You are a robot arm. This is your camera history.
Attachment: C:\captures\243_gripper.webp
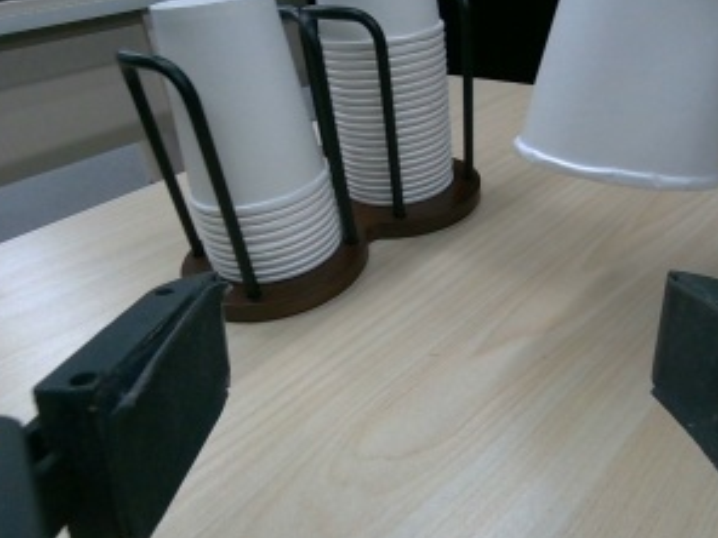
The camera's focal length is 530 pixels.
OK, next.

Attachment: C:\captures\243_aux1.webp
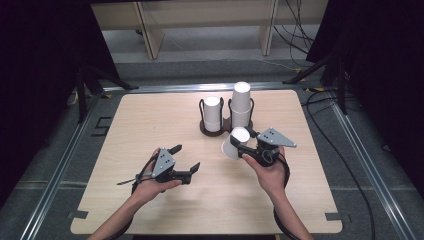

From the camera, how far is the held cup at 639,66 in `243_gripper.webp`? about 6.1 in
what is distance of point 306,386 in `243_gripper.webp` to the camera about 9.0 in
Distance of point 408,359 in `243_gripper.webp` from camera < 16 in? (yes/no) yes
